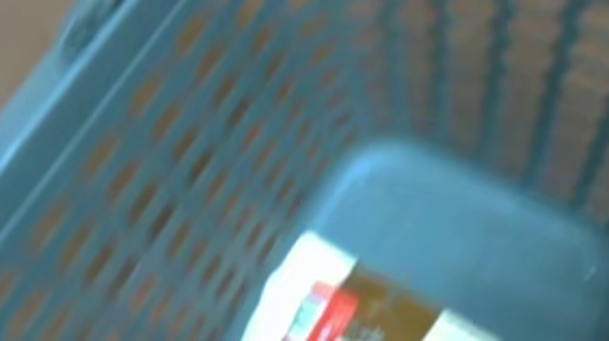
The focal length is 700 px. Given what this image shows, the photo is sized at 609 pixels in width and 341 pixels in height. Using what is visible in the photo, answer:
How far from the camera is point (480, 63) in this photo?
0.399m

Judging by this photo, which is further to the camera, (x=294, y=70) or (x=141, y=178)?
(x=294, y=70)

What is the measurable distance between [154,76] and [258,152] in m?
0.109

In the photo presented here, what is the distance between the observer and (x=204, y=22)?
13.35 inches

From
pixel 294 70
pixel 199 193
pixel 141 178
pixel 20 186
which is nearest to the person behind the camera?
pixel 20 186

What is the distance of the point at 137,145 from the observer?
13.19 inches

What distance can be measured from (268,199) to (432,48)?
14.0 centimetres

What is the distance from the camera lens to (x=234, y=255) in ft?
1.469

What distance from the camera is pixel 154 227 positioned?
371 millimetres

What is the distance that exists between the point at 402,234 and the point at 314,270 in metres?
0.068

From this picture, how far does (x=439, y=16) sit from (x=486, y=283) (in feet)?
0.611

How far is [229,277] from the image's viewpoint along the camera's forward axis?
1.485 ft

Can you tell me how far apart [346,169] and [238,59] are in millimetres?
165

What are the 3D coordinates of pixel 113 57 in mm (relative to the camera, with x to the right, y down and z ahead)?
(-78, -46, 302)

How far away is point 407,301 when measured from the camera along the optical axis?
0.466 metres

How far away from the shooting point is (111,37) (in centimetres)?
29.7

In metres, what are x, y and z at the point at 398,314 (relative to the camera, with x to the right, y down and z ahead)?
(0.063, 0.096, 0.459)

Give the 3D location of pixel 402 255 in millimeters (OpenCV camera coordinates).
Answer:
(69, 60, 485)

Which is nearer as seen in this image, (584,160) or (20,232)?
(20,232)

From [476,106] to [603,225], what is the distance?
0.120 metres

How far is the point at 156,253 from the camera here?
378mm

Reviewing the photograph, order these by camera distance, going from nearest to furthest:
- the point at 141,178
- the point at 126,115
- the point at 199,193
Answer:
1. the point at 126,115
2. the point at 141,178
3. the point at 199,193

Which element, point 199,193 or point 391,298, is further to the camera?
point 391,298
